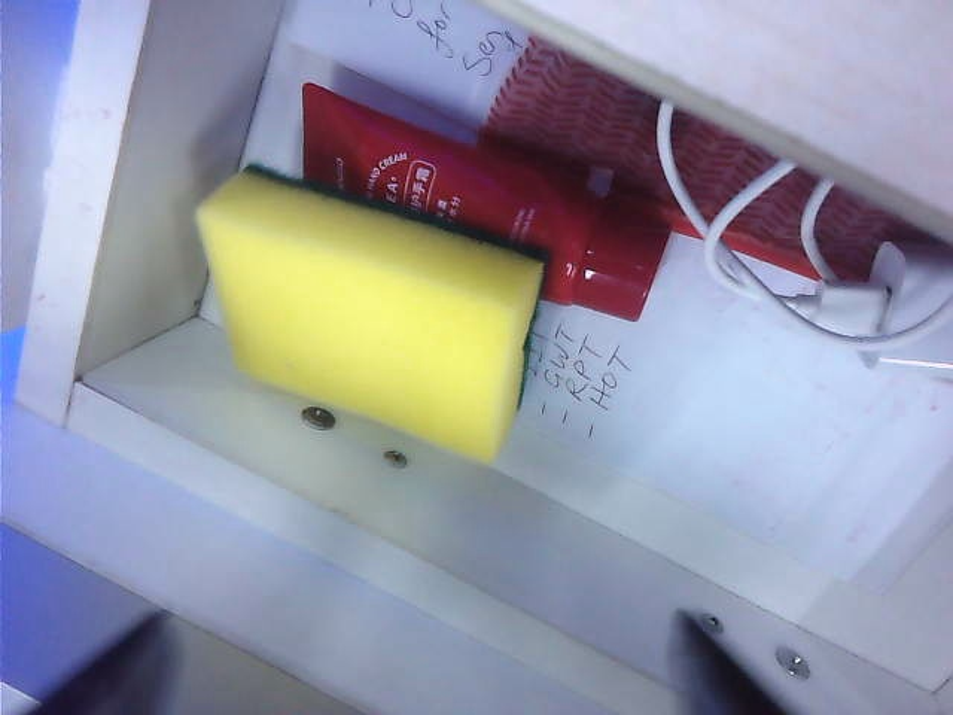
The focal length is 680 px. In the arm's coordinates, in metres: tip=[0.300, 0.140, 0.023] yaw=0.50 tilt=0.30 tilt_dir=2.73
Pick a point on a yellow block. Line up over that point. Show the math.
Yellow block: pixel (384, 316)
Going straight down, the gripper lands at: (549, 332)
Offset right in the picture ≈ -0.041 m
Offset up in the picture ≈ 0.016 m
Picture right, in the arm's axes = (cos(yaw), sin(yaw)) = (cos(0.50), sin(0.50)) = (0.878, 0.479)
Picture up, in the arm's axes = (-sin(yaw), cos(yaw)) = (-0.479, 0.878)
Move = offset right * picture right + offset up * picture up = -0.041 * (0.878, 0.479) + 0.016 * (-0.479, 0.878) = (-0.044, -0.006) m
Goal = tip + move = (0.300, 0.140) + (-0.044, -0.006) = (0.256, 0.134) m
Length of the move = sqrt((-0.044)^2 + (-0.006)^2) = 0.044 m
Lined up before the move (within 0.02 m)? 0.044 >= 0.02, so no
